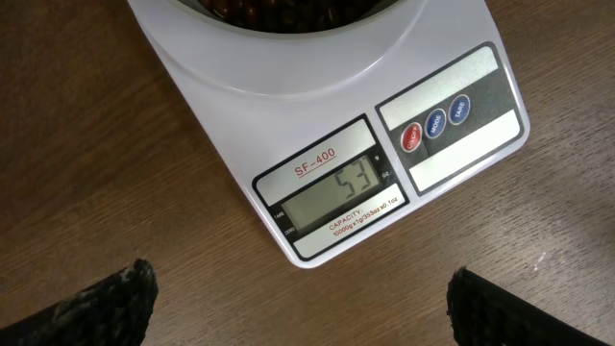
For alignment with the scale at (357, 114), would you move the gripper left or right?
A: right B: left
A
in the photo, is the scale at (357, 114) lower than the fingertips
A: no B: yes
A
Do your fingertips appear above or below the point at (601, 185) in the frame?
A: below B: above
A
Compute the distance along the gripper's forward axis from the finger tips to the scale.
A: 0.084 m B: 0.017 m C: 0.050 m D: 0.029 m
A
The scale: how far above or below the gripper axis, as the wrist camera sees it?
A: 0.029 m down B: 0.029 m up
B
